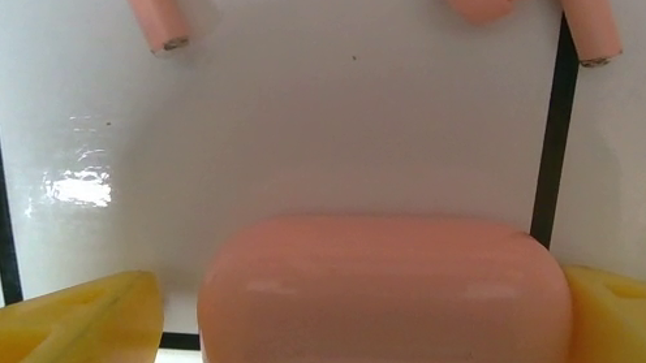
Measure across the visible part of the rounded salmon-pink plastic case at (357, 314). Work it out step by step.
Real size ≈ 5.7 cm
Edges: (198, 314), (571, 314)
Apparent size = 571 - 198 = 373 px
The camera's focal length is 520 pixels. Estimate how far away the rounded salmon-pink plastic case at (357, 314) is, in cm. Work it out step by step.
Distance = focal length · real size / apparent size = 520 · 5.7 / 373 = 7.9 cm
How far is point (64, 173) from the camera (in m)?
0.093
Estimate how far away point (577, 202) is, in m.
0.091
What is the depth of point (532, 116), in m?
0.087
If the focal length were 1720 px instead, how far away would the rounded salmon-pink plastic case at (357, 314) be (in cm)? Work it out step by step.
Distance = focal length · real size / apparent size = 1720 · 5.7 / 373 = 26.3 cm
